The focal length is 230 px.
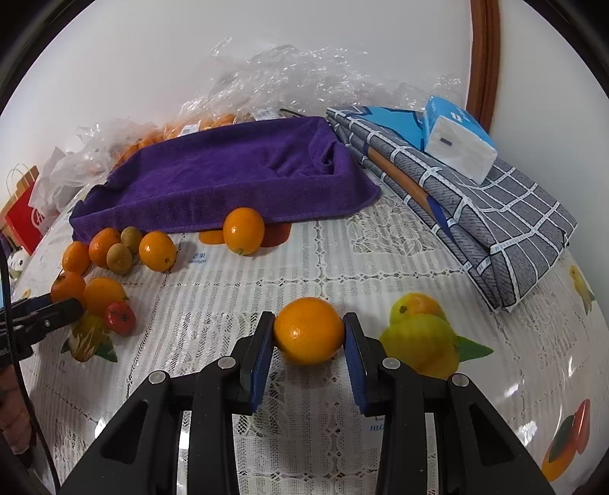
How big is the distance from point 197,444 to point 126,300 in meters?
0.162

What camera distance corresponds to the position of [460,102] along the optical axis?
388mm

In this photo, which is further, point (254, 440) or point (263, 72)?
point (263, 72)

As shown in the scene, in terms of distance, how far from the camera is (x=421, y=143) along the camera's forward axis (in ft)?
0.828

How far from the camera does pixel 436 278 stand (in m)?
0.152

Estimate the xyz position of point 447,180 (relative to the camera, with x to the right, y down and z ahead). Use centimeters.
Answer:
(11.0, -6.3, 15.7)

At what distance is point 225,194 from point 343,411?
17.1 centimetres

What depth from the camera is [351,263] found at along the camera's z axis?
0.538 feet

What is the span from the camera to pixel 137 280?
6.27 inches

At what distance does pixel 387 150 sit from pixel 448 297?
148mm

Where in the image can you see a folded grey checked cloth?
(476, 201)

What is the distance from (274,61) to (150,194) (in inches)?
14.11

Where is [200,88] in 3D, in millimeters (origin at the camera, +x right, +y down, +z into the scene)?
(-241, -376, 374)

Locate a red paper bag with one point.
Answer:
[23,213]

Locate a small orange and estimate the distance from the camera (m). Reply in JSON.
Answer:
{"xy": [308, 330], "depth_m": 0.098}

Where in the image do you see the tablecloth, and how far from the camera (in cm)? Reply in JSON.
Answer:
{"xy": [298, 419], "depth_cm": 9.5}

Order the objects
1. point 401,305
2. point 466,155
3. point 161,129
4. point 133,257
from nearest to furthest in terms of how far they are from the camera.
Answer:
1. point 401,305
2. point 133,257
3. point 466,155
4. point 161,129

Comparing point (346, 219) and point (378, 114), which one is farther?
point (378, 114)

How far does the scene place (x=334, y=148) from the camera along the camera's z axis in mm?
220

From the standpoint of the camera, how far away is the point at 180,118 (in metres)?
0.383

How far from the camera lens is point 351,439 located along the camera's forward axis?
8.6cm

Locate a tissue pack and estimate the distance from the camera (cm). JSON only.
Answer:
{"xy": [459, 137], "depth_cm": 19.8}
